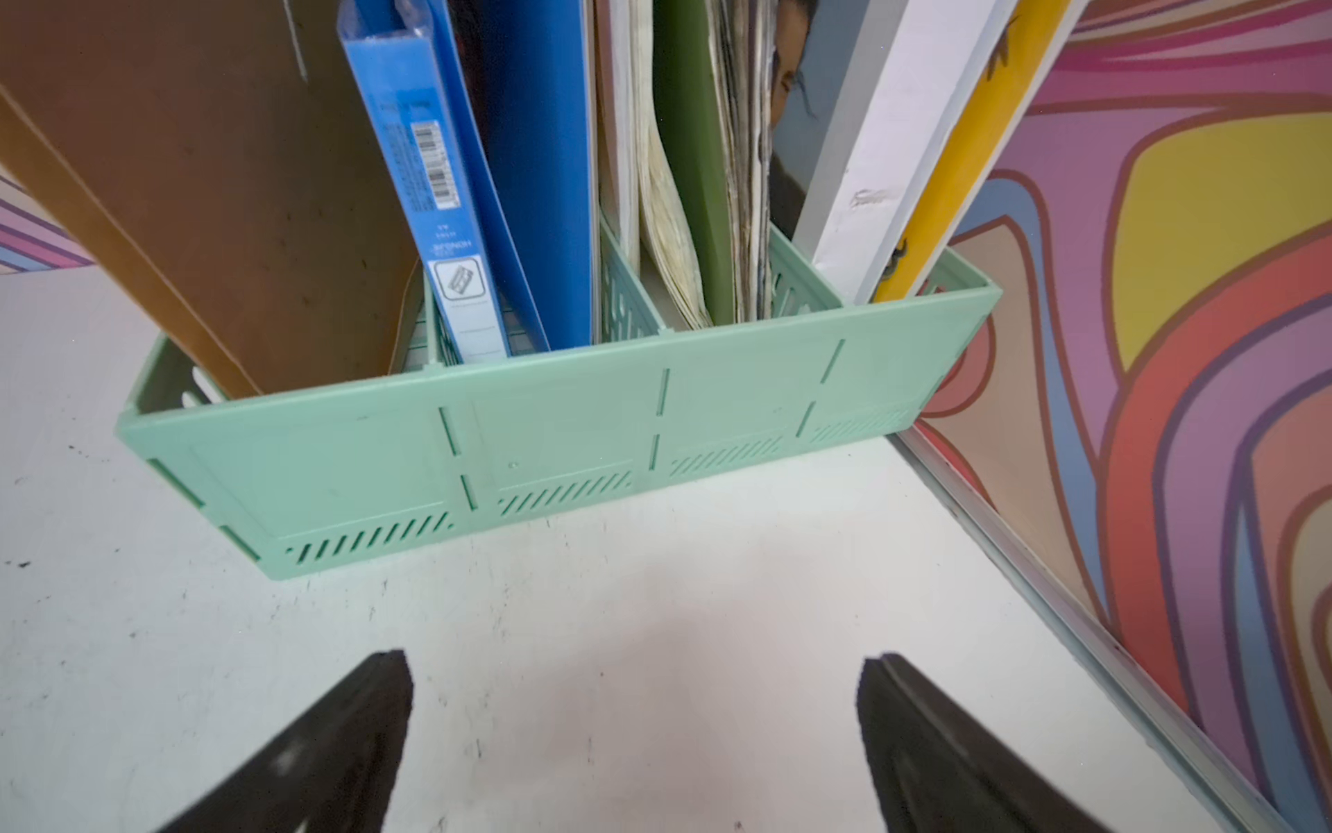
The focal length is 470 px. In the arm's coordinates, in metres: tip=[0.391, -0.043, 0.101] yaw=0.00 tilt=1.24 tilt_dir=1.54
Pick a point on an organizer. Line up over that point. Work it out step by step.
Organizer: at (549, 447)
Where the gripper would land: (621, 773)
Offset right in the image ≈ -0.036 m
Offset up in the image ≈ 0.092 m
Image right, in the arm's axes = (cos(yaw), sin(yaw)) = (cos(0.00), sin(0.00)) = (1.000, 0.000)
Image up, in the arm's axes = (-sin(yaw), cos(yaw)) = (0.000, 1.000)
Move = offset right × image right + offset up × image up = -0.036 × (1.000, 0.000) + 0.092 × (0.000, 1.000) = (-0.036, 0.092) m
Target = tip + move = (0.391, -0.043) + (-0.036, 0.092) = (0.355, 0.049) m
Length of the move = √((-0.036)² + 0.092²) = 0.099 m
Lined up already (within 0.02 m)? 0.099 ≥ 0.02, so no
